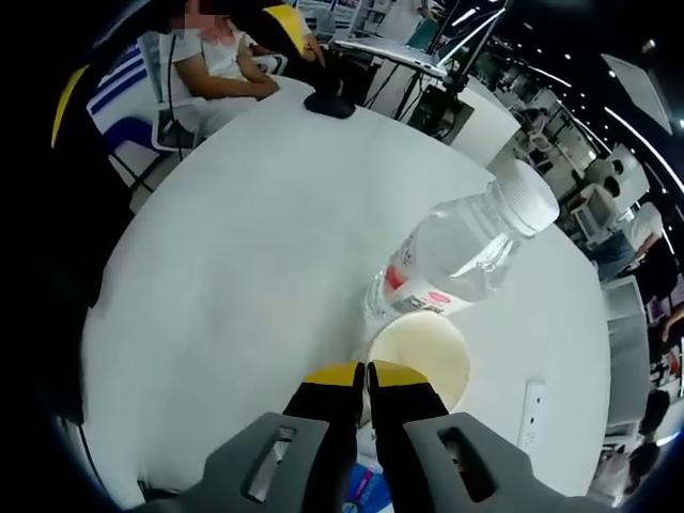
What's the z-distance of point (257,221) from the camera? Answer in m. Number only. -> 0.228
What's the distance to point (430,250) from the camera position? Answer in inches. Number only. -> 5.0
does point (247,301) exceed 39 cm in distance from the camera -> no
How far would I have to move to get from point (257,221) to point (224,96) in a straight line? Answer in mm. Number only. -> 746
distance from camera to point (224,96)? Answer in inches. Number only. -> 21.5
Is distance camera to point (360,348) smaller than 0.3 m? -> yes
